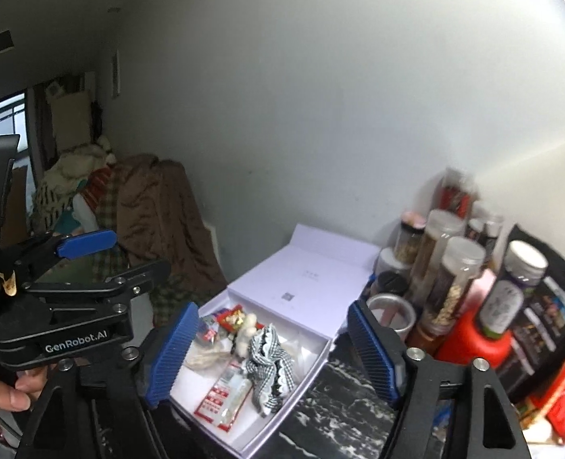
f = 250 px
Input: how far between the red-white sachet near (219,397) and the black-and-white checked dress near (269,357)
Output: approximately 111 millimeters
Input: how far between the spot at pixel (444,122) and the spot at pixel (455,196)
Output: approximately 137 millimeters
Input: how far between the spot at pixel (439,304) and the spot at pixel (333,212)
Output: approximately 354 millimeters
